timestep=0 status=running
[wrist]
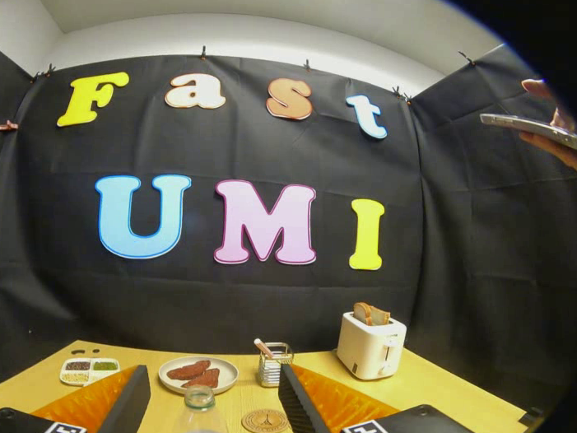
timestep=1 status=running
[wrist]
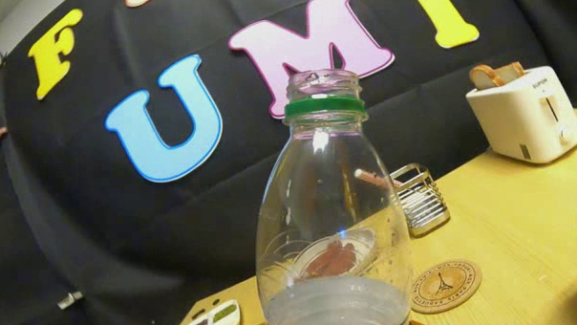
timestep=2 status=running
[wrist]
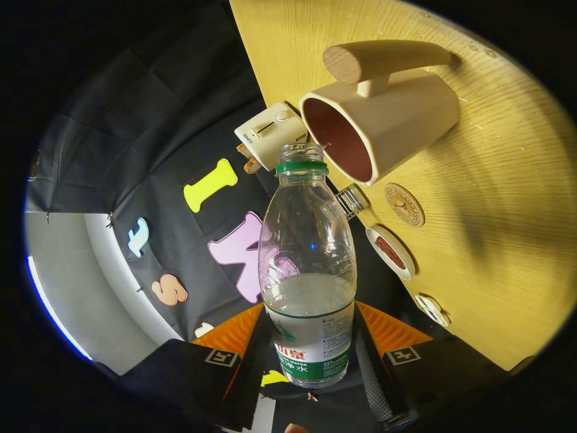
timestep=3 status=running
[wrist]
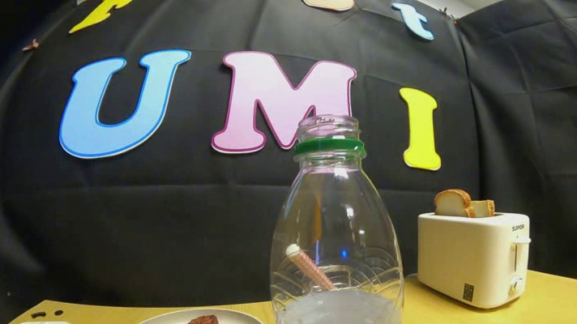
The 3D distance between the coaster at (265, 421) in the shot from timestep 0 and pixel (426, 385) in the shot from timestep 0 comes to 43.4 centimetres.
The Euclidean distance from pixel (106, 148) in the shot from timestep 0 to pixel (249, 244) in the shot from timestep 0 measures 63.0 centimetres.
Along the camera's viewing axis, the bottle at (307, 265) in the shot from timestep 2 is 9.8 centimetres out.
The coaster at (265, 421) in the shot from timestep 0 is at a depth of 36.0 centimetres.
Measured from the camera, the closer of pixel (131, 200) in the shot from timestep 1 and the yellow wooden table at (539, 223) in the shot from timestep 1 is the yellow wooden table at (539, 223) in the shot from timestep 1.
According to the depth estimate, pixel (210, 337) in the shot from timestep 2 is 8.7 centimetres from the camera.
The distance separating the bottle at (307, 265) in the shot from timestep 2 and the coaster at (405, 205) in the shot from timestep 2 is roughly 30.4 centimetres.
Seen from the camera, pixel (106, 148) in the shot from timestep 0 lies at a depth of 75.3 centimetres.
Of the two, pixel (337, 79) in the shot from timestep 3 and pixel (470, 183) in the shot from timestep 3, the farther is pixel (470, 183) in the shot from timestep 3.
